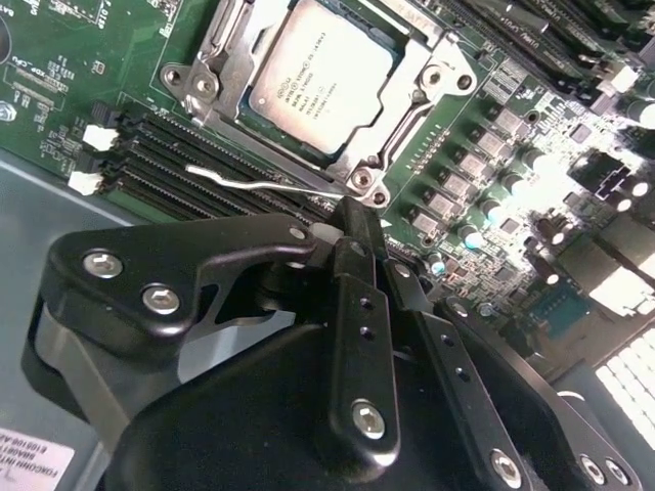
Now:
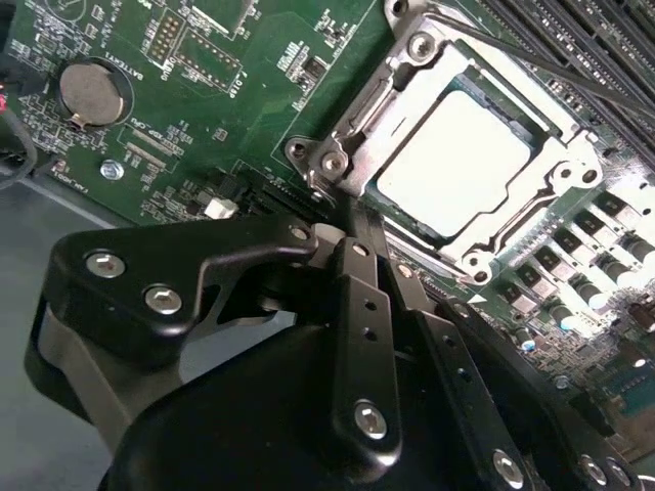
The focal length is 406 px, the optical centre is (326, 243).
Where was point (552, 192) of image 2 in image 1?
[427, 101]
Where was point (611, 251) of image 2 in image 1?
[505, 162]
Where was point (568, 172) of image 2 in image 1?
[437, 77]
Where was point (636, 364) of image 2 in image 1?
[548, 281]
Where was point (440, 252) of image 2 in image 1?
[329, 173]
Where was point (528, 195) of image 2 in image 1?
[404, 105]
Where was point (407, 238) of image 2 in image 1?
[296, 161]
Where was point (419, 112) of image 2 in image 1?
[273, 23]
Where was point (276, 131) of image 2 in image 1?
[150, 60]
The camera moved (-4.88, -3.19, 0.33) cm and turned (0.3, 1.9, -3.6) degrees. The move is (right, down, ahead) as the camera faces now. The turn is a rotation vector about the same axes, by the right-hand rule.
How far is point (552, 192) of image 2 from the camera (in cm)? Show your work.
Match in image 1: (427, 101)
Lens distortion: small
Without the rotation = (427, 101) rotated by (-0.3, -1.9, 3.6) degrees = (421, 111)
Parallax in x = 421 - 552 = -131 px
Pixels from centre = 421 - 326 = 95 px
Depth = (focal length × move right - pixels from centre × move ahead) / parallax = (406 × (-4.88) - 95 × 0.33) / (-131) = (-1981.28 - 31.35) / (-131) = -2012.63 / (-131) = 15.4 cm
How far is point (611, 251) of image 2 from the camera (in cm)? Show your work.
Match in image 1: (505, 162)
Lens distortion: small
Without the rotation = (505, 162) rotated by (-0.3, -1.9, 3.6) degrees = (494, 176)
Parallax in x = 494 - 611 = -117 px
Pixels from centre = 494 - 326 = 168 px
Depth = (focal length × move right - pixels from centre × move ahead) / parallax = (406 × (-4.88) - 168 × 0.33) / (-117) = (-1981.28 - 55.44) / (-117) = -2036.72 / (-117) = 17.4 cm
